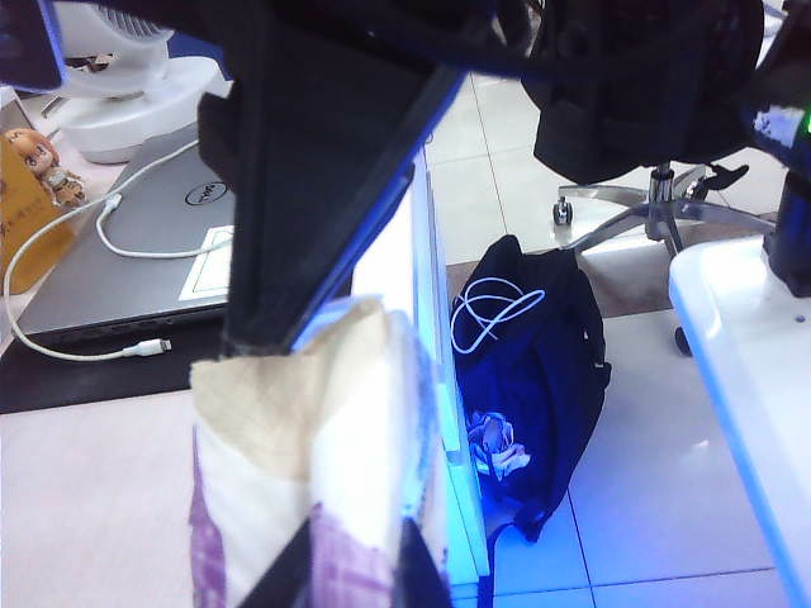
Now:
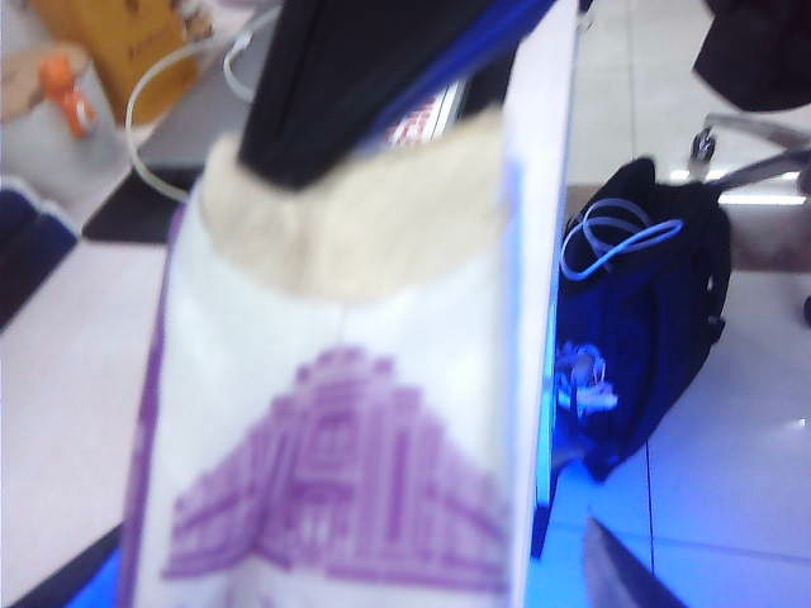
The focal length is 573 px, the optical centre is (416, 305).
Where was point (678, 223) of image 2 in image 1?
[542, 291]
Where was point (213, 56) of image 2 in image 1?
[85, 218]
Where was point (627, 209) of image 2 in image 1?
[501, 282]
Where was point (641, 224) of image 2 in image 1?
[514, 294]
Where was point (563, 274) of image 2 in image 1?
[456, 350]
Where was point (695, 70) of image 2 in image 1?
[535, 156]
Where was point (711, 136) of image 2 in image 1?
[567, 203]
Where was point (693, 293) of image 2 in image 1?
[572, 345]
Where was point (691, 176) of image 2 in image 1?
[558, 239]
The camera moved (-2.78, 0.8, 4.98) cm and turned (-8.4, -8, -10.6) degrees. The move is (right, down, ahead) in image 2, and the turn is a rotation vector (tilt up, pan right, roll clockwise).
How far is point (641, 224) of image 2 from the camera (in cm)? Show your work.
In image 1: (514, 294)
Lens distortion: small
Without the rotation = (514, 294) rotated by (8.4, 8, 10.6) degrees = (609, 234)
Shift in x = 609 - 641 = -32 px
Pixels from centre = 609 - 416 = 193 px
Depth = (focal length * move right - pixels from centre * move ahead) / shift = (573 * (-2.78) - 193 * 4.98) / (-32) = (-1592.94 - 961.14) / (-32) = -2554.08 / (-32) = 79.8 cm
